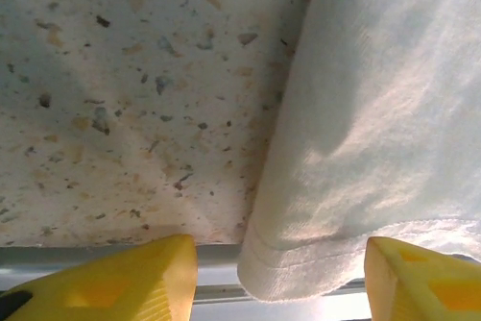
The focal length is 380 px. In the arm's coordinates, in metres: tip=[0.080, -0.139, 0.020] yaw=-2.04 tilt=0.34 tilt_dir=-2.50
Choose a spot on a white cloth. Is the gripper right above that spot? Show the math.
White cloth: at (429, 126)
Spot straight below the gripper: (279, 255)
Offset right in the picture ≈ 0.040 m
Offset up in the picture ≈ 0.028 m
Picture right, in the arm's axes = (cos(yaw), sin(yaw)) = (cos(-2.04), sin(-2.04)) = (-0.452, -0.892)
Picture up, in the arm's axes = (-sin(yaw), cos(yaw)) = (0.892, -0.452)
Move = offset right × picture right + offset up × picture up = 0.040 × (-0.452, -0.892) + 0.028 × (0.892, -0.452) = (0.007, -0.048) m
Goal = tip + move = (0.080, -0.139) + (0.007, -0.048) = (0.087, -0.187) m
Distance to move = √(0.007² + (-0.048)²) = 0.049 m
Lined up (within 0.02 m)? 0.049 ≥ 0.02, so no
